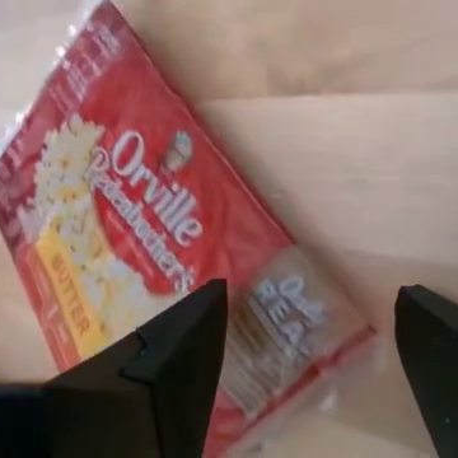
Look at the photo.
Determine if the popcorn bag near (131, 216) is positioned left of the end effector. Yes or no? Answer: Yes
